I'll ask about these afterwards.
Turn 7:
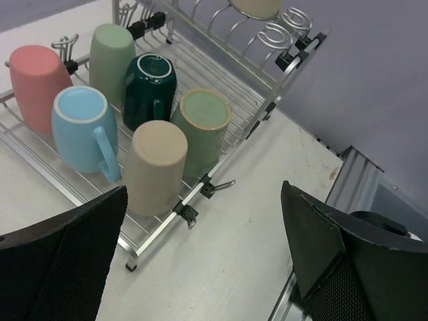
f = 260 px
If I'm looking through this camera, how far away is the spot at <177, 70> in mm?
589 millimetres

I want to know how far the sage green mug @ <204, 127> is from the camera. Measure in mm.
340 millimetres

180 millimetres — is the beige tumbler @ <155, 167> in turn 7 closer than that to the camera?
Nope

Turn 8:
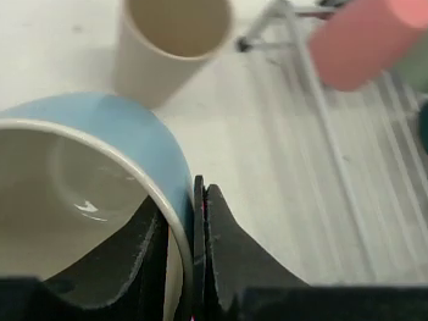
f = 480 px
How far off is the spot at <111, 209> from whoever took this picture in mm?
206 millimetres

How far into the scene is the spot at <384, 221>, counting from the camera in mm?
511 millimetres

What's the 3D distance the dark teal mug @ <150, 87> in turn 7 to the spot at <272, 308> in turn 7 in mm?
379 millimetres

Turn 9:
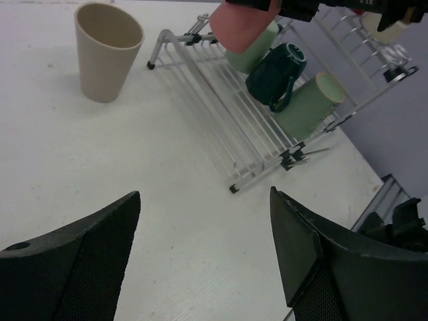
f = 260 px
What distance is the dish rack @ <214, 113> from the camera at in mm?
542 millimetres

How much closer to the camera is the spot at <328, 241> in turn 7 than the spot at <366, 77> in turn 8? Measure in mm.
369 millimetres

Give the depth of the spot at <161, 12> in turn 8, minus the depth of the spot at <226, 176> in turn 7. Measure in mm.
-94 millimetres

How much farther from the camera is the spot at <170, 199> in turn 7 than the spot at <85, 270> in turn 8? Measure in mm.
258 millimetres

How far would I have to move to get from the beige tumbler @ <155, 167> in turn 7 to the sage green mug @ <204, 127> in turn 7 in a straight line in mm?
94 millimetres

